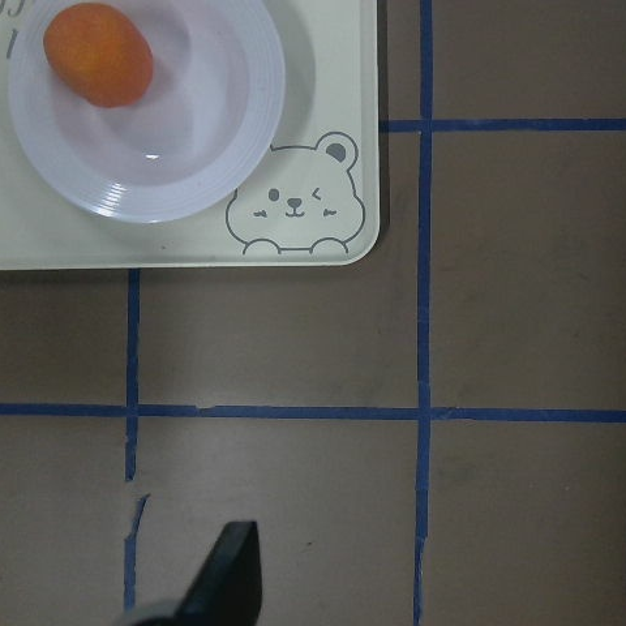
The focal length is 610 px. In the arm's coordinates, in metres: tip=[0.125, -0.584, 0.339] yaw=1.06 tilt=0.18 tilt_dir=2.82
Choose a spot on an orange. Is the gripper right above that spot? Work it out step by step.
Orange: pixel (98, 51)
Spot straight below the gripper: (426, 409)
Gap right in the picture ≈ -0.230 m
Gap up in the picture ≈ 0.270 m
Picture right, in the arm's axes = (cos(yaw), sin(yaw)) = (cos(1.06), sin(1.06)) = (0.489, 0.872)
Picture up, in the arm's axes = (-sin(yaw), cos(yaw)) = (-0.872, 0.489)
Move = gap right × picture right + gap up × picture up = -0.230 × (0.489, 0.872) + 0.270 × (-0.872, 0.489) = (-0.348, -0.069) m
Goal = tip + move = (0.125, -0.584) + (-0.348, -0.069) = (-0.223, -0.653) m
Length of the move = √((-0.348)² + (-0.069)²) = 0.355 m
Lined up (within 0.02 m)? 0.355 ≥ 0.02, so no
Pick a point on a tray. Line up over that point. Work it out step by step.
Tray: pixel (321, 155)
Spot straight below the gripper: (426, 409)
Gap right in the picture ≈ -0.081 m
Gap up in the picture ≈ 0.212 m
Picture right, in the arm's axes = (cos(yaw), sin(yaw)) = (cos(1.06), sin(1.06)) = (0.489, 0.872)
Picture up, in the arm's axes = (-sin(yaw), cos(yaw)) = (-0.872, 0.489)
Move = gap right × picture right + gap up × picture up = -0.081 × (0.489, 0.872) + 0.212 × (-0.872, 0.489) = (-0.224, 0.033) m
Goal = tip + move = (0.125, -0.584) + (-0.224, 0.033) = (-0.099, -0.551) m
Length of the move = √((-0.224)² + 0.033²) = 0.226 m
Lined up before moving (within 0.02 m)? 0.226 ≥ 0.02, so no
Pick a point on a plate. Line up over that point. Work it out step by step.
Plate: pixel (155, 159)
Spot straight below the gripper: (426, 409)
Gap right in the picture ≈ -0.219 m
Gap up in the picture ≈ 0.213 m
Picture right, in the arm's axes = (cos(yaw), sin(yaw)) = (cos(1.06), sin(1.06)) = (0.489, 0.872)
Picture up, in the arm's axes = (-sin(yaw), cos(yaw)) = (-0.872, 0.489)
Move = gap right × picture right + gap up × picture up = -0.219 × (0.489, 0.872) + 0.213 × (-0.872, 0.489) = (-0.293, -0.087) m
Goal = tip + move = (0.125, -0.584) + (-0.293, -0.087) = (-0.168, -0.671) m
Length of the move = √((-0.293)² + (-0.087)²) = 0.306 m
Lined up before moving (within 0.02 m)? 0.306 ≥ 0.02, so no
